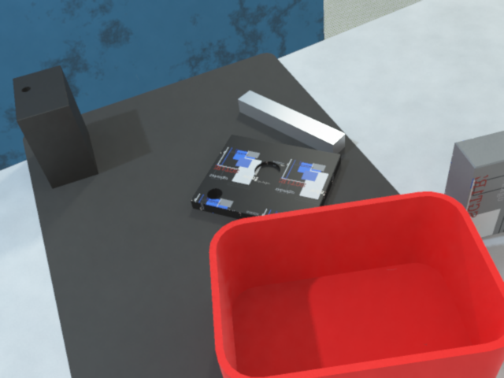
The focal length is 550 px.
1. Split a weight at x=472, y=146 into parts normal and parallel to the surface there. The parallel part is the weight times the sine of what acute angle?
about 0°
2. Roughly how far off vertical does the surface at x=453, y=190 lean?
about 0°
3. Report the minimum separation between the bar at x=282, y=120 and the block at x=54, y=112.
about 14 cm
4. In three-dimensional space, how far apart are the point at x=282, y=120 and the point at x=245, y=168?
about 6 cm
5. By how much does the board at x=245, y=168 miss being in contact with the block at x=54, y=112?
about 10 cm
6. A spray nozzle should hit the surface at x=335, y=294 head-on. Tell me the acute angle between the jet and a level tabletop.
about 90°
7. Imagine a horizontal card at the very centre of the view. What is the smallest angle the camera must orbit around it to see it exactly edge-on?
about 46°
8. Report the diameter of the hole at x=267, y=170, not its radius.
about 2 cm
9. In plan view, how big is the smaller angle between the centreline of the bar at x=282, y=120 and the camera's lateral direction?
about 42°
